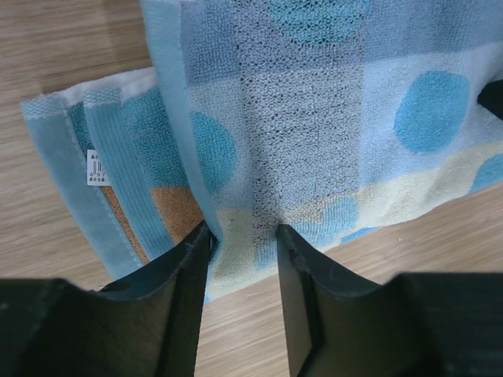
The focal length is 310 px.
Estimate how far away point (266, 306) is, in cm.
22.0
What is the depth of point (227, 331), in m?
0.218
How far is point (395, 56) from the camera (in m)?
0.147
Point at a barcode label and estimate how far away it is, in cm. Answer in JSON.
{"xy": [97, 176], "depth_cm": 13.5}
